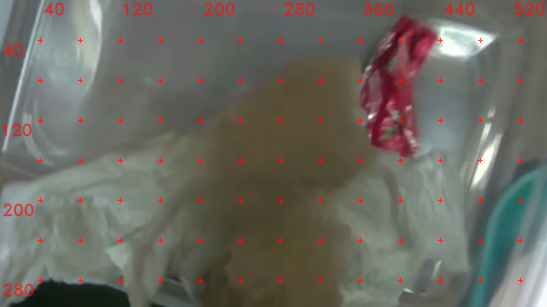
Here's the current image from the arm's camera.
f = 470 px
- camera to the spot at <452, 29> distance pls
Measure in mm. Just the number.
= 276
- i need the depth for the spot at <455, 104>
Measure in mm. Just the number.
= 273
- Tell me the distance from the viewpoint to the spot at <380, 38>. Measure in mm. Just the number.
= 285
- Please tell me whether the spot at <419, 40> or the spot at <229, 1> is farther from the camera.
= spot at <229, 1>
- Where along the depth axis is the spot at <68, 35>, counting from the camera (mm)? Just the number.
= 324
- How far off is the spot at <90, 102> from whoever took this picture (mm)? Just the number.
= 320
